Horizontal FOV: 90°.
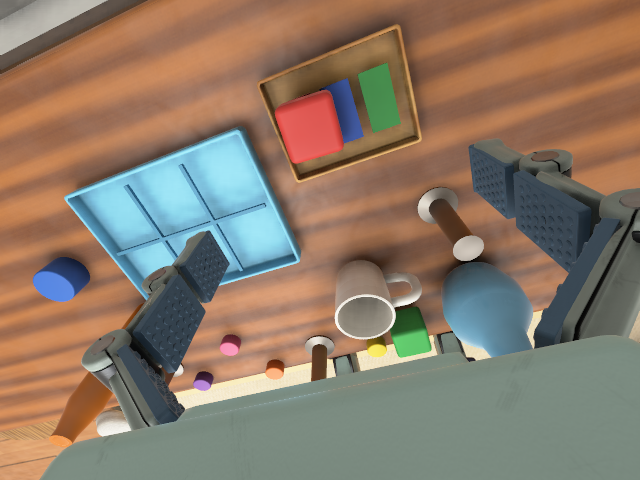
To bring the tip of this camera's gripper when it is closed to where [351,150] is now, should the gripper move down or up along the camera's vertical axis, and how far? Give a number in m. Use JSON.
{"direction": "up", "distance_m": 0.076}

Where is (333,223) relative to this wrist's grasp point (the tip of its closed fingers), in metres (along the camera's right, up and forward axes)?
(0.007, 0.004, 0.203)

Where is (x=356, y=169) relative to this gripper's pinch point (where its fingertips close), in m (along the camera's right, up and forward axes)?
(0.030, 0.059, 0.170)

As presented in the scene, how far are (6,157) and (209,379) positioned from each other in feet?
1.255

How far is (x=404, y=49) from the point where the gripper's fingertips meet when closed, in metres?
0.186

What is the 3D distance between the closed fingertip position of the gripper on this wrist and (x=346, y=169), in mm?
181

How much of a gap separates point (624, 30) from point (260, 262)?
41.1 cm

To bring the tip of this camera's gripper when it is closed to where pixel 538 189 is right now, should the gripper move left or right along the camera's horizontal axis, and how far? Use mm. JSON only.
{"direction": "right", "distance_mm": 62}

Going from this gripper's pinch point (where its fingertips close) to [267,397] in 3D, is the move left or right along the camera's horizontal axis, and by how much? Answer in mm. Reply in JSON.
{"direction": "left", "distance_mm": 18}

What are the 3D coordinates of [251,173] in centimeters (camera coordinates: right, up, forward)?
(-7.2, 7.0, 33.9)

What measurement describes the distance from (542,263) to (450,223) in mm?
183

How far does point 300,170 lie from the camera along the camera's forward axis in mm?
338

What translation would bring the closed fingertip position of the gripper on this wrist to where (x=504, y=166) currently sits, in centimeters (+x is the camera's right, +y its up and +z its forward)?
(6.2, 1.3, -4.7)

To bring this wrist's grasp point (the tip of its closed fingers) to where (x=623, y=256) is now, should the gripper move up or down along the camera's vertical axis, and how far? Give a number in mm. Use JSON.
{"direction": "down", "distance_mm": 19}

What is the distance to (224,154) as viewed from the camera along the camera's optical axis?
0.329 metres

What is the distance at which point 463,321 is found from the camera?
34.1cm

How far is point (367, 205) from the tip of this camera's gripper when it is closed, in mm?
197

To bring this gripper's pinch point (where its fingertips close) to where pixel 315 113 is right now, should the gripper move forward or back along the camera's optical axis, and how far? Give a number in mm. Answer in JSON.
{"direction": "forward", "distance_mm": 94}

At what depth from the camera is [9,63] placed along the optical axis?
37.03 inches

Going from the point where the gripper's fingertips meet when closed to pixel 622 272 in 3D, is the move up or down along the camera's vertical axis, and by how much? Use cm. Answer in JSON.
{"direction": "down", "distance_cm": 2.3}
